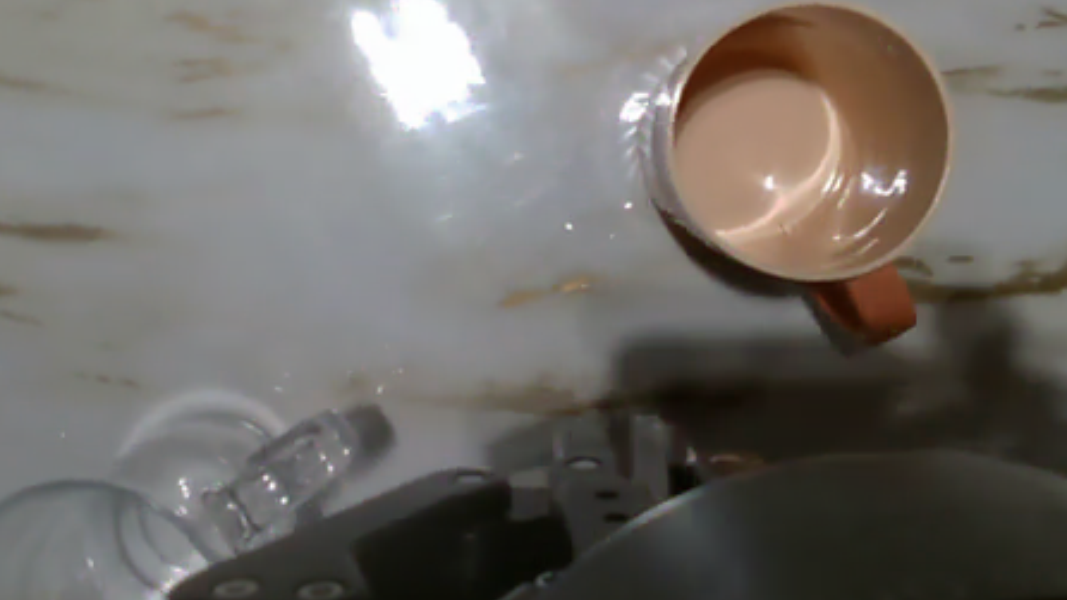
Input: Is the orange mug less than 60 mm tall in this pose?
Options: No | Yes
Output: No
